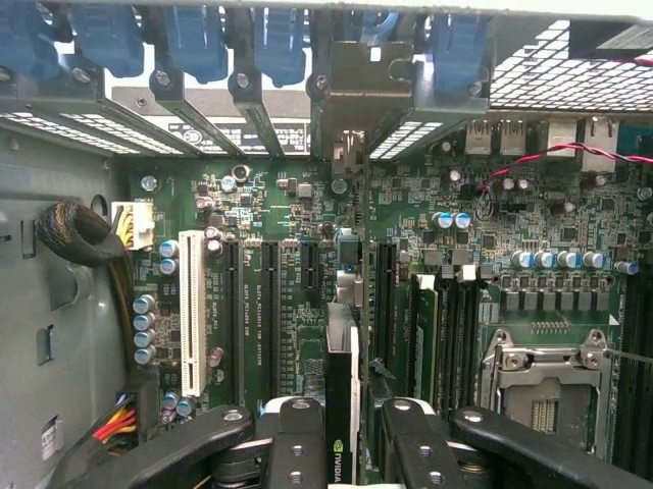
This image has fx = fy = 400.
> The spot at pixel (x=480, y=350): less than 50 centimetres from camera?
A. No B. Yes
B. Yes
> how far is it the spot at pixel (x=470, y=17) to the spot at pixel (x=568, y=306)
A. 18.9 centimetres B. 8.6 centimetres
A. 18.9 centimetres
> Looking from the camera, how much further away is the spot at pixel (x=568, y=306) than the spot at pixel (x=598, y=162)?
3.1 centimetres
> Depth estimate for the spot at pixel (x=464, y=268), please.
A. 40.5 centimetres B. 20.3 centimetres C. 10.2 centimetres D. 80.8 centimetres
B. 20.3 centimetres
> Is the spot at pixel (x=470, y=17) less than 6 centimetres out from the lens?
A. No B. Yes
A. No
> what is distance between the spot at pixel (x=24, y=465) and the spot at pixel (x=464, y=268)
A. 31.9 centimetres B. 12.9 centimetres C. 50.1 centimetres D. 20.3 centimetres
D. 20.3 centimetres
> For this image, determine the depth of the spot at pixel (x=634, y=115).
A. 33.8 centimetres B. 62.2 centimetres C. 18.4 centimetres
C. 18.4 centimetres
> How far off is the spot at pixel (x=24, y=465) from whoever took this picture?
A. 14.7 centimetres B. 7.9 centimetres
A. 14.7 centimetres
